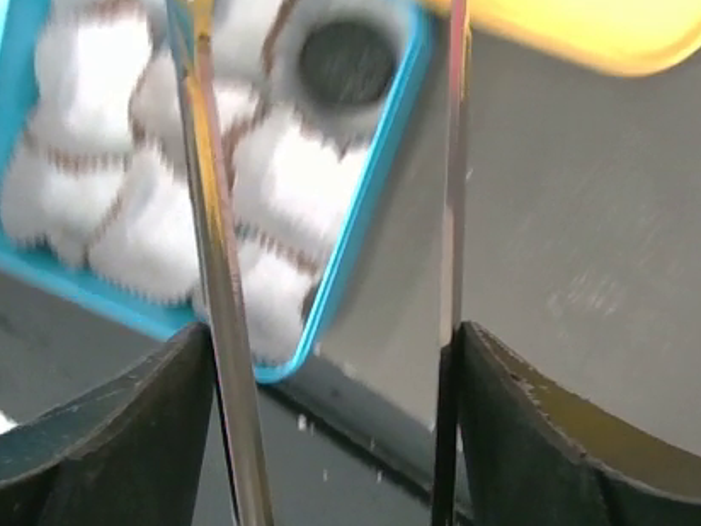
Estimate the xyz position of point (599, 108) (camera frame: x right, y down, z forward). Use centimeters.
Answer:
(11.6, -7.2, 30.7)

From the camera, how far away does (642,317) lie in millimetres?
325

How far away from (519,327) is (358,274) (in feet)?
0.285

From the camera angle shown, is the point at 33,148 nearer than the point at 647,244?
No

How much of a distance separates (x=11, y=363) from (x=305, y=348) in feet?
0.680

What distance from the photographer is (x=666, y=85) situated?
11.78 inches

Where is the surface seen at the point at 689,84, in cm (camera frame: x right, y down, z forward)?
(15.3, -8.1, 29.7)

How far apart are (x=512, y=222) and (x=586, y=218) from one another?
3.4cm

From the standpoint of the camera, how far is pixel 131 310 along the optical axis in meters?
0.332

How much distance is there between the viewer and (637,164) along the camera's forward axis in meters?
0.309

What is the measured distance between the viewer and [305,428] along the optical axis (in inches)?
14.81

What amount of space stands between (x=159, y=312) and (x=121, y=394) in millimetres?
247

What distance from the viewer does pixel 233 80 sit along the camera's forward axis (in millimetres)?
316

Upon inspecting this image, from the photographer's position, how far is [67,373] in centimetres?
39.6

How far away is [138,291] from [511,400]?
0.282 m

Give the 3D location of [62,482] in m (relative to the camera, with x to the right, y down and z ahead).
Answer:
(-0.030, 0.022, 0.068)

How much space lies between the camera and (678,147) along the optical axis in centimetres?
30.4

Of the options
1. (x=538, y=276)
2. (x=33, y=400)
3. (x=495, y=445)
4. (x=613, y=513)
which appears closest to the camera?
(x=613, y=513)

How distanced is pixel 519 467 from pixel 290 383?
0.294m

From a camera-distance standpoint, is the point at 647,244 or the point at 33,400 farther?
the point at 33,400

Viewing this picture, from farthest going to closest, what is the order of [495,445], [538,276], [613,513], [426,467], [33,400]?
1. [33,400]
2. [426,467]
3. [538,276]
4. [495,445]
5. [613,513]

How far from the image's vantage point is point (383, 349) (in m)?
0.357

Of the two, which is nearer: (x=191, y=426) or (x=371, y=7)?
(x=191, y=426)
